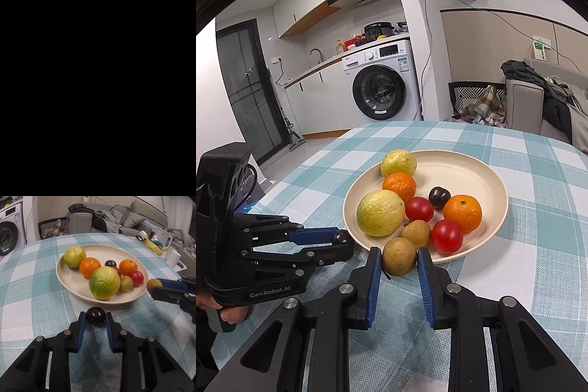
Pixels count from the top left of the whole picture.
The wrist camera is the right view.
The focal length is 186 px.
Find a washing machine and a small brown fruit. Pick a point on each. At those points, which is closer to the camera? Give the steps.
Washing machine: pixel (384, 89), depth ≈ 146.6 cm
Small brown fruit: pixel (398, 256), depth ≈ 11.5 cm
Depths: 11.5 < 146.6
Answer: small brown fruit
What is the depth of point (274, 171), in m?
1.780
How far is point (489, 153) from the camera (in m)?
0.310
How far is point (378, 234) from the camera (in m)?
0.190
